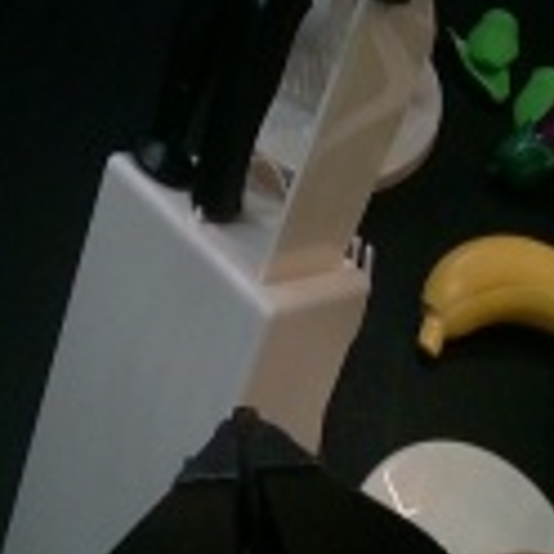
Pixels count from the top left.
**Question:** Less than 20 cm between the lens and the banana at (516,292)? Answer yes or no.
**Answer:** no

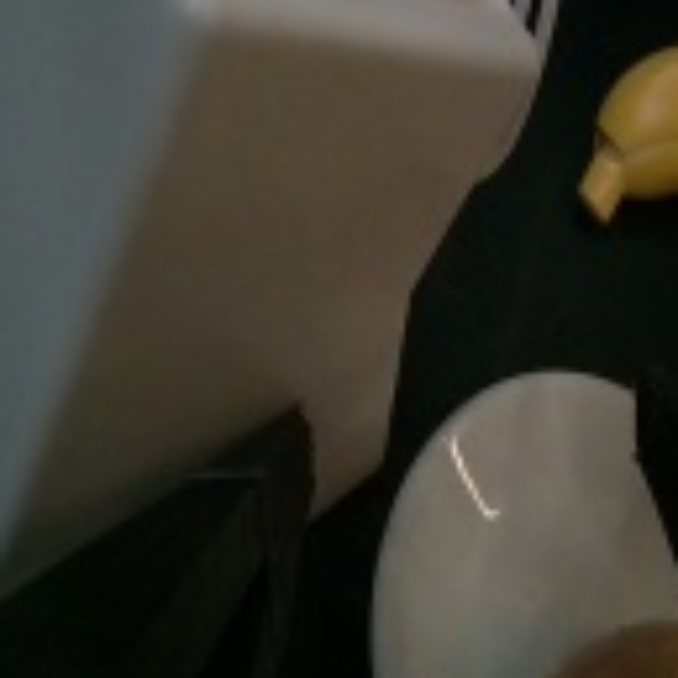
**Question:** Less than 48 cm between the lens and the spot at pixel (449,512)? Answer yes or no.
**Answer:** yes

